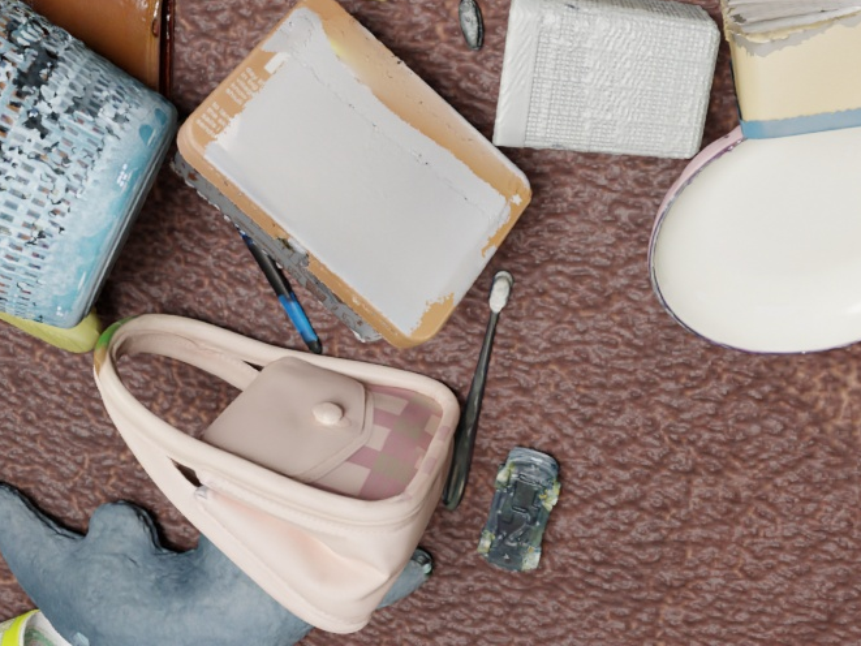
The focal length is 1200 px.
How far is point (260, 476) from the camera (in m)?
0.70
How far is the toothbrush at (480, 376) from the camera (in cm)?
80.1
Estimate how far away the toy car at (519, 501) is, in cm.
80.6
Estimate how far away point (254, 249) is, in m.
0.80
